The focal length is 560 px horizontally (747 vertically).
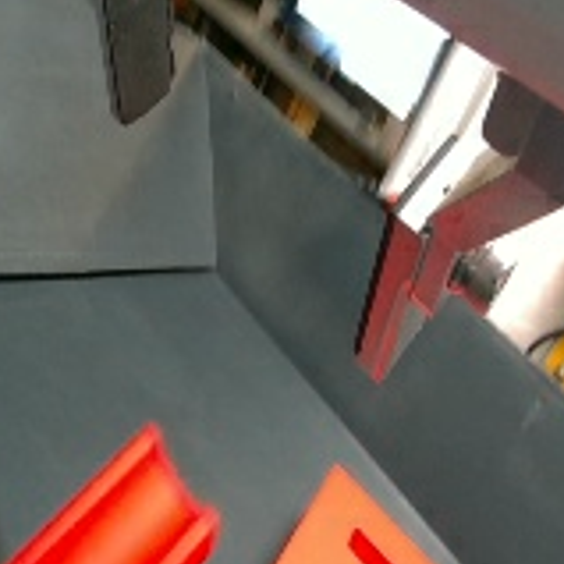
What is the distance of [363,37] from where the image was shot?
2.01 metres

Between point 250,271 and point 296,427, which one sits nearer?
point 296,427

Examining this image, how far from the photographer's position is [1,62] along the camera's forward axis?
409 millimetres

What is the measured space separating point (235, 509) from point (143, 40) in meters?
0.29

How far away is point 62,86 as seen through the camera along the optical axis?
1.508 ft

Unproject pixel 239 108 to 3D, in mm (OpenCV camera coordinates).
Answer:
(-50, -150, 643)

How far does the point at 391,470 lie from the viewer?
54.7cm

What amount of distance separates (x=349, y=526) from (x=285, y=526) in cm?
6.5

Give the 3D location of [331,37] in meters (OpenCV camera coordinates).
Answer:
(0.177, -0.674, 2.088)

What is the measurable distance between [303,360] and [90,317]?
9.49 inches

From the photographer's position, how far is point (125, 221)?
0.51 meters

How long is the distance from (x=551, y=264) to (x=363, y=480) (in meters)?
0.27

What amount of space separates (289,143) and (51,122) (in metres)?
0.26

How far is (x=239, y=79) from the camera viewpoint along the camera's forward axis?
25.48 inches

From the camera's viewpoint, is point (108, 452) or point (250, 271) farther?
point (250, 271)

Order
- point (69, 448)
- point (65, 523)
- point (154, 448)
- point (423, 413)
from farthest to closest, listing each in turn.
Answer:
1. point (423, 413)
2. point (69, 448)
3. point (154, 448)
4. point (65, 523)

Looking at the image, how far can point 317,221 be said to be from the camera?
59.8 centimetres

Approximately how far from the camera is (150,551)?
0.19 m

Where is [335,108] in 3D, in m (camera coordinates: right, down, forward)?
(0.200, -0.502, 2.189)

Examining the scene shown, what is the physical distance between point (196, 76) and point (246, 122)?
2.86 inches

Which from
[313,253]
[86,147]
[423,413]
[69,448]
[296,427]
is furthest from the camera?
[313,253]

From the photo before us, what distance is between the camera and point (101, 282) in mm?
474
